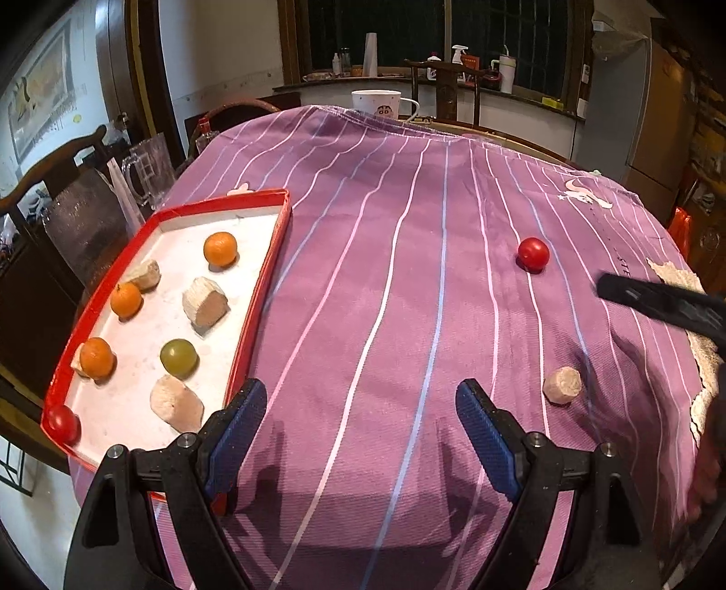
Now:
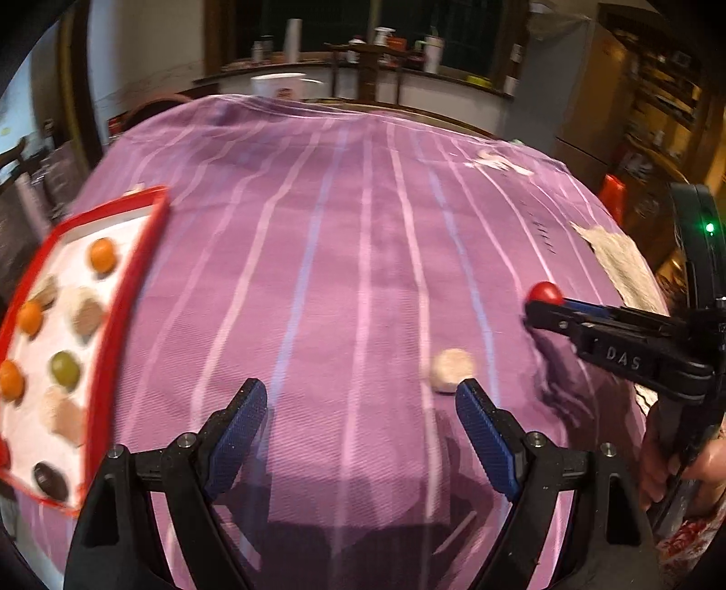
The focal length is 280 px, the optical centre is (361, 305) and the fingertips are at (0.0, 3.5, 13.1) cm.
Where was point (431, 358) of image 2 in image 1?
[548, 375]
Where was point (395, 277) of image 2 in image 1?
[516, 302]
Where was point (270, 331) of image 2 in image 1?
[414, 341]
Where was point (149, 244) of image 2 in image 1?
[279, 245]
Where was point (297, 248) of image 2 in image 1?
[428, 268]
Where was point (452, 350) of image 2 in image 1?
[566, 368]
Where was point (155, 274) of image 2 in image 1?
[282, 276]
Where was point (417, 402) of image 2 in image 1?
[539, 409]
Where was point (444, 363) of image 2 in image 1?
[560, 379]
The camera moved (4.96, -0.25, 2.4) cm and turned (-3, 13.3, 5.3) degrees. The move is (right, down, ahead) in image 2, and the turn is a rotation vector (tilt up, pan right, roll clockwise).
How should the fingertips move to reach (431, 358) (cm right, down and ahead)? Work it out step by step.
Same point in image 1: (548, 375)
Lens distortion: too large to triangulate
Estimated depth ≈ 16.2 cm
Right of the camera ≈ 4.2 cm
Down from the camera ≈ 3.2 cm
From the fingertips = (right, down, depth) - fingertips = (4.2, 3.2, 16.2) - (0.0, 3.5, 13.1) = (4.2, -0.3, 3.1) cm
Between the fingers? no
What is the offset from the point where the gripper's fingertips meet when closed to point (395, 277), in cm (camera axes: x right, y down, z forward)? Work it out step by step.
Same point in image 1: (516, 302)
Lens distortion: too large to triangulate
Estimated depth ≈ 20.2 cm
Right of the camera = (x - centre x) × depth / focal length = (395 - 361) × 20.2 / 280 = 2.5 cm
Down from the camera = (y - centre y) × depth / focal length = (277 - 305) × 20.2 / 280 = -2.0 cm
From the fingertips = (right, down, depth) - fingertips = (2.5, -2.0, 20.2) - (0.0, 3.5, 13.1) = (2.5, -5.5, 7.1) cm
Between the fingers? no
